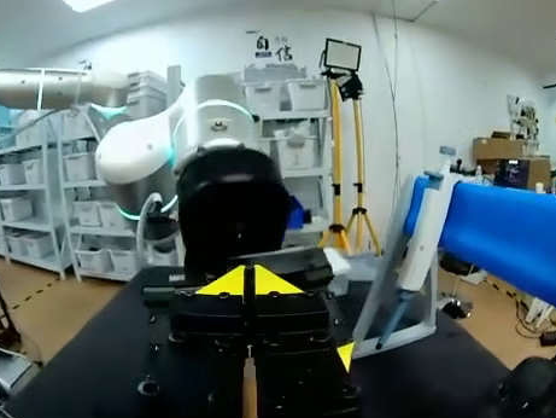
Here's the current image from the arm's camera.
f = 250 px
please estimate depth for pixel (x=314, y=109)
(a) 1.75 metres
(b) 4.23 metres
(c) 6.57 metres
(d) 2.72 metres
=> (a)
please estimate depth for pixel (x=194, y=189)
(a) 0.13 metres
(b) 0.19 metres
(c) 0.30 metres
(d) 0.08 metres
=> (a)
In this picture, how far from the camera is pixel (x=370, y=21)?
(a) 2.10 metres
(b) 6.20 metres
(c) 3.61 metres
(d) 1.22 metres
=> (a)
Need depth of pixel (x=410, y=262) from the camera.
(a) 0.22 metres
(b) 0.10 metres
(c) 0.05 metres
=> (a)
